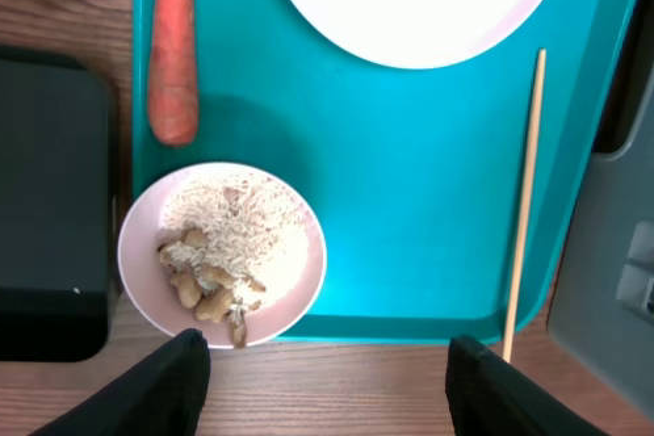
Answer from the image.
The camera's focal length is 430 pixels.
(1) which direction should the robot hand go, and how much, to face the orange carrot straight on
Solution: 8.7cm to the left, 3.2cm up
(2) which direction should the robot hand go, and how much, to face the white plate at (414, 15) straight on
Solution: 5.3cm to the right, 6.0cm up
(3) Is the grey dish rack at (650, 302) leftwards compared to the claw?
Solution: No
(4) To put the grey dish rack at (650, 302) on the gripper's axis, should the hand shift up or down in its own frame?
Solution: Down
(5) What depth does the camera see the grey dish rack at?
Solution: 26.9cm
